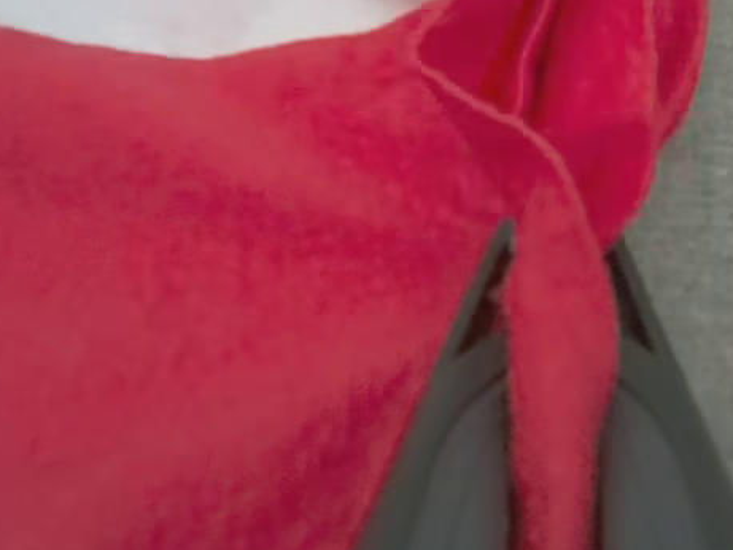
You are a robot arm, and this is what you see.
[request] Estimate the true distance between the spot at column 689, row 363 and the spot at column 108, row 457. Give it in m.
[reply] It comes to 0.071 metres.
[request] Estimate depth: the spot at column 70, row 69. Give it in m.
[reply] Roughly 0.123 metres.
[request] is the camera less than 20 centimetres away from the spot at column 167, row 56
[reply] Yes
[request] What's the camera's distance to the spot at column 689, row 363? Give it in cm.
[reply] Maybe 9.7 centimetres.
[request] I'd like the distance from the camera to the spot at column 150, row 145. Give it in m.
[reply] 0.116 metres, roughly.
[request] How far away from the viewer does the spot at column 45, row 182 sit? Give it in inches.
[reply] Close to 4.8 inches.
